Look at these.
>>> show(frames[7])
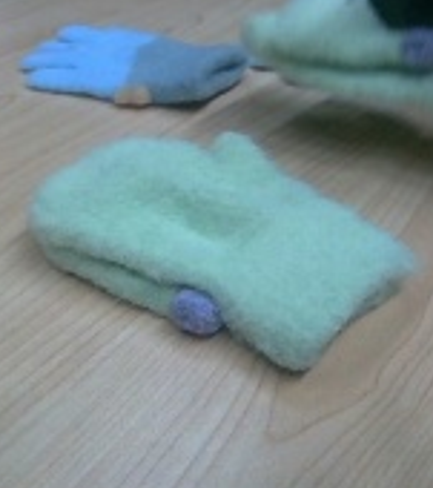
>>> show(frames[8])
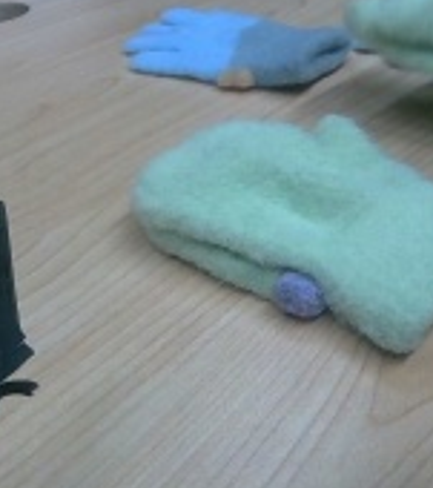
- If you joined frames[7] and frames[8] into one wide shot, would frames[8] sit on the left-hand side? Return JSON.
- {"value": "yes"}
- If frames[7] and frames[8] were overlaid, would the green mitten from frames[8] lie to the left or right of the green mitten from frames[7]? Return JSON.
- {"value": "right"}
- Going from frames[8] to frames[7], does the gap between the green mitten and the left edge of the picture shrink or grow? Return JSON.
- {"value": "shrink"}
